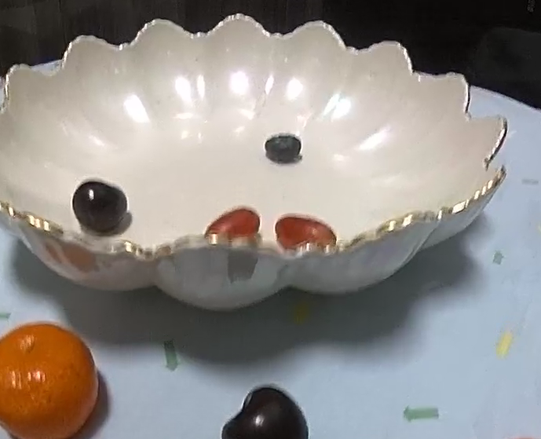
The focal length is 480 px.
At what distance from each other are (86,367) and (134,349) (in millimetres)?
37

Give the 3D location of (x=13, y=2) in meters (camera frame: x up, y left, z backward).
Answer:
(0.305, 0.322, -0.526)

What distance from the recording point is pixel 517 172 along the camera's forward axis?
1.066ft

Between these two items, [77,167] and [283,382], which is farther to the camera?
[77,167]

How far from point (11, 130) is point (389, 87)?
23.7 centimetres

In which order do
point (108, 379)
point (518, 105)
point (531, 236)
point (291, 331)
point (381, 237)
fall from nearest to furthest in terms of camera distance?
point (381, 237), point (108, 379), point (291, 331), point (531, 236), point (518, 105)

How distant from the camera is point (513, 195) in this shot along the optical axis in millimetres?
298

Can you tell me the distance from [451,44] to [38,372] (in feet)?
1.922

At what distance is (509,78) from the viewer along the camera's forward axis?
0.501 meters

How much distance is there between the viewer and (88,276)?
0.169 m

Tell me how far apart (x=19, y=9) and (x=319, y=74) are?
444 millimetres

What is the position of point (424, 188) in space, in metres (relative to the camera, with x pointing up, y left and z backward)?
(0.020, -0.083, -0.255)

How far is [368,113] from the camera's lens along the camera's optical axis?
12.54 inches

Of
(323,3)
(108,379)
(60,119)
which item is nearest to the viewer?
(108,379)

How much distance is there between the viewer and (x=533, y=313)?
0.696ft

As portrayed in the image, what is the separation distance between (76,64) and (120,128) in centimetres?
5.8

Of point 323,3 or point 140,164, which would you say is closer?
point 140,164

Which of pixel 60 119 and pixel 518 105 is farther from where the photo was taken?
pixel 518 105

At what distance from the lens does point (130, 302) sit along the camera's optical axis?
8.15 inches

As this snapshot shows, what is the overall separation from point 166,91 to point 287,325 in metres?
0.217

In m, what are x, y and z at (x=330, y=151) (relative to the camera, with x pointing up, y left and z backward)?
(0.045, -0.039, -0.313)

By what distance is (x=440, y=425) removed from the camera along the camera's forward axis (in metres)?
0.163

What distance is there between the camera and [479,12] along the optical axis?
505 millimetres
